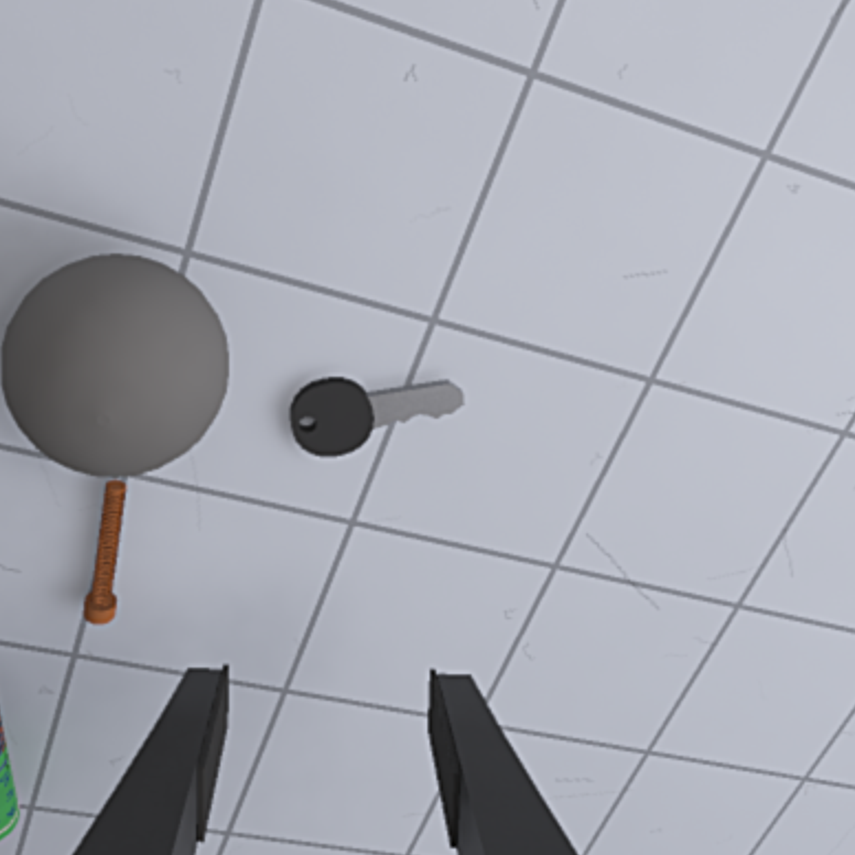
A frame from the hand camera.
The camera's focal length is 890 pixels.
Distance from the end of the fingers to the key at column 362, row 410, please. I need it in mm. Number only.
68

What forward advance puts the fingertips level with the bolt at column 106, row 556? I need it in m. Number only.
0.058

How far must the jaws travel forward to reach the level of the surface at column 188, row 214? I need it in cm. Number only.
4.2

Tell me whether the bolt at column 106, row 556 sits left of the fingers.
yes

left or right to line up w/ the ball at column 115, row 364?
left

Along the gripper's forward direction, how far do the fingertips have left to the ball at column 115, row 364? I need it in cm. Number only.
0.6

